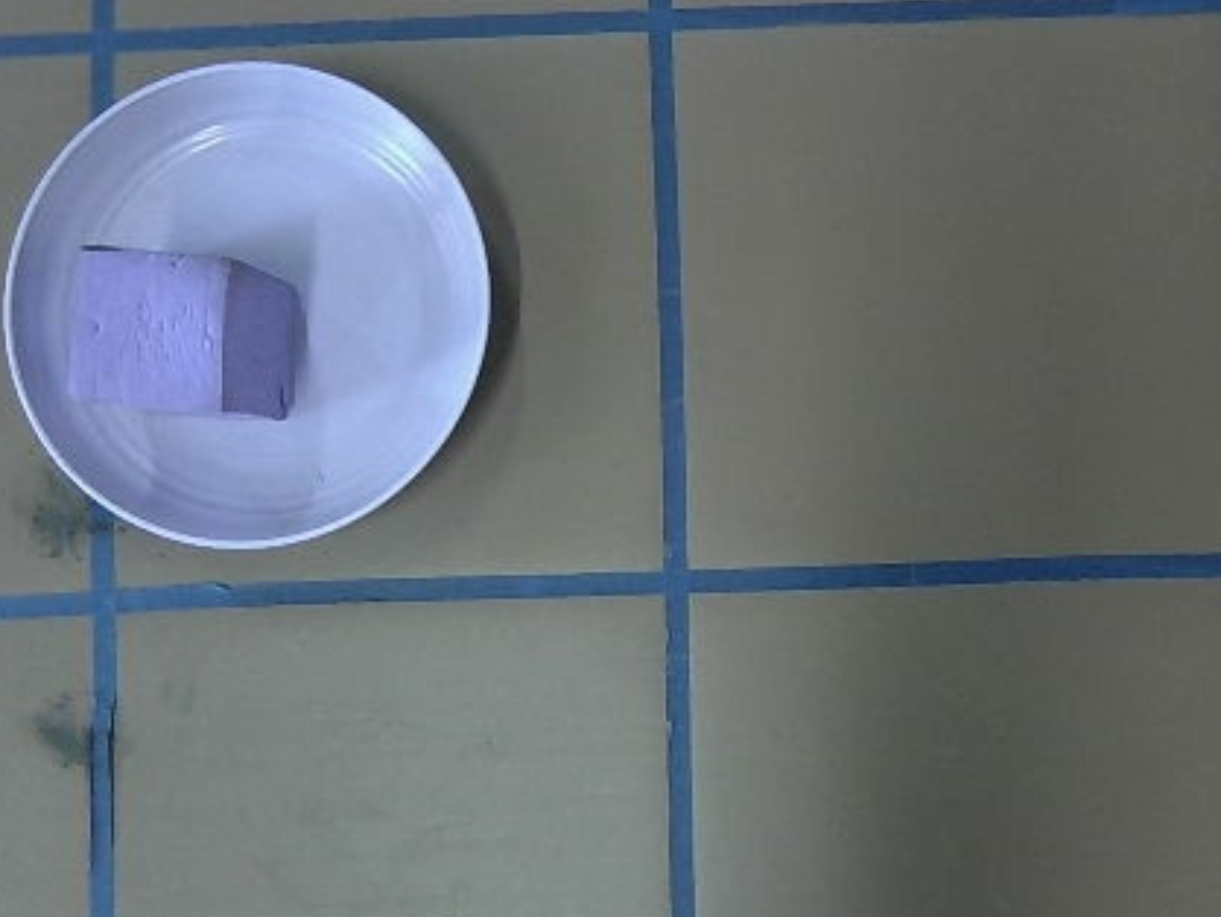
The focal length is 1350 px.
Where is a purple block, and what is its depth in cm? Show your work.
Location: (191, 334)
Edges: (75, 323), (296, 345)
Size in pixels = sqrt((296 - 75)^2 + (345 - 323)^2) = 222 px
Physical size: about 8.3 cm
Depth = focal length * physical size / size in pixels = 1350 * 8.3 / 222 = 50.5 cm
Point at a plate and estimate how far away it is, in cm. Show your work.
Location: (281, 170)
Edges: (4, 305), (489, 305)
Size in pixels = 489 - 4 = 485 px
Physical size: about 19.8 cm
Depth = focal length * physical size / size in pixels = 1350 * 19.8 / 485 = 55.1 cm
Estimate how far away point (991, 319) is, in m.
0.566
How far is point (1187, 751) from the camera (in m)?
0.553
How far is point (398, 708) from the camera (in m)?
0.561
